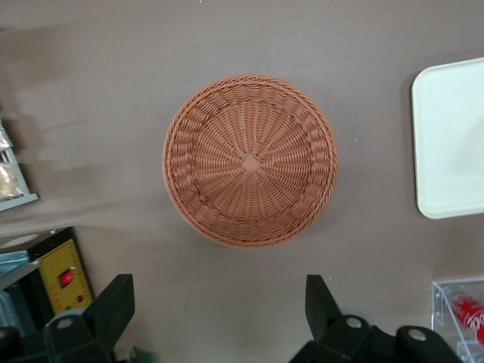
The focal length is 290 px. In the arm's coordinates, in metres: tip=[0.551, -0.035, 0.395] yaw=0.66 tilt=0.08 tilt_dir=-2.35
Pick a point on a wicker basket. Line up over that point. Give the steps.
Wicker basket: at (249, 161)
Spot straight below the gripper: (251, 177)
Offset right in the image ~ -0.003 m
Offset up in the image ~ 0.030 m
Image right, in the arm's axes = (cos(yaw), sin(yaw)) = (cos(0.66), sin(0.66)) = (0.790, 0.613)
Image up, in the arm's axes = (-sin(yaw), cos(yaw)) = (-0.613, 0.790)
Move = offset right * image right + offset up * image up = -0.003 * (0.790, 0.613) + 0.030 * (-0.613, 0.790) = (-0.021, 0.022) m
New position = tip + move = (0.551, -0.035) + (-0.021, 0.022) = (0.530, -0.013) m
Distance to move = sqrt((-0.021)**2 + 0.022**2) = 0.030 m
Lined up before moving (within 0.02 m)? 0.030 >= 0.02, so no
